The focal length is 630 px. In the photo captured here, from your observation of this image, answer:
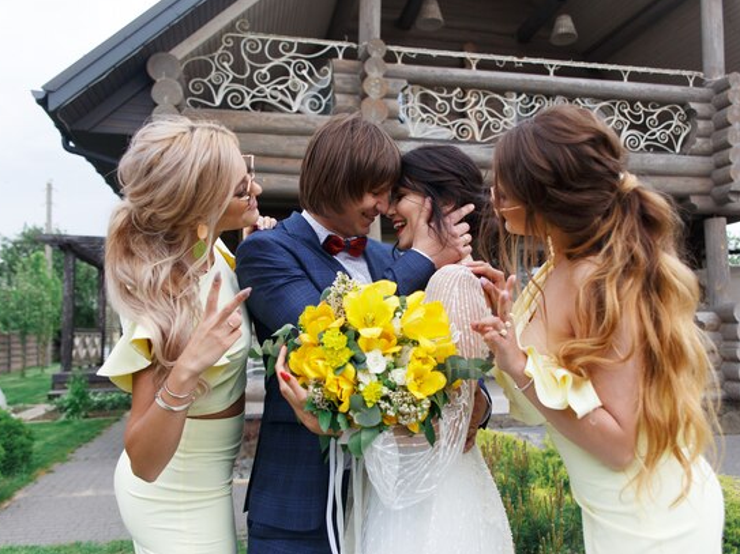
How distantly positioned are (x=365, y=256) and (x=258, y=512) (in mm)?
850

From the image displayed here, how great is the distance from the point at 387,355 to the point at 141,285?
2.34 feet

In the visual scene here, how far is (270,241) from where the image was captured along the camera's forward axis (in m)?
1.79

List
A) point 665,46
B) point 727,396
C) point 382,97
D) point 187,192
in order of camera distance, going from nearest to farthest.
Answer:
point 187,192 → point 382,97 → point 727,396 → point 665,46

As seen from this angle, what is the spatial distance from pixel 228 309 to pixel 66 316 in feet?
44.5

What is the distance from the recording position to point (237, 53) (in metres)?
8.15

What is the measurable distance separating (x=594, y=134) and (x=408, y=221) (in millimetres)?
607

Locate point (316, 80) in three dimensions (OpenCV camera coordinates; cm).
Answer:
(-65, -240, 773)

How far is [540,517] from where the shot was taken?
354 cm

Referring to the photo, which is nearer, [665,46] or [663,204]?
[663,204]

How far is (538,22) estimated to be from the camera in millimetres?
10294

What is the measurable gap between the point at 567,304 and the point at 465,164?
1.97 ft

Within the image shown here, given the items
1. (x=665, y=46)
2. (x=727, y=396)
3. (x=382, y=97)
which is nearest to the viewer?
(x=382, y=97)

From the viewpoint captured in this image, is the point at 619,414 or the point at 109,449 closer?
the point at 619,414

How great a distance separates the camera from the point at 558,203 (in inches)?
61.8

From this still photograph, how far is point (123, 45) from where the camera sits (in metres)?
6.32

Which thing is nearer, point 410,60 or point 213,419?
point 213,419

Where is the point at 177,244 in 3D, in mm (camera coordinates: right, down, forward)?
(-545, -93, 1800)

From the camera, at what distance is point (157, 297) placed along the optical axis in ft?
5.52

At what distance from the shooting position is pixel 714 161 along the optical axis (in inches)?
313

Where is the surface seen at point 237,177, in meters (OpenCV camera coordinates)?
(-0.38, -0.28, 1.81)

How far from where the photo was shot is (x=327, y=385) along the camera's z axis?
4.62 ft

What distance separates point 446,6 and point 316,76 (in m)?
4.59
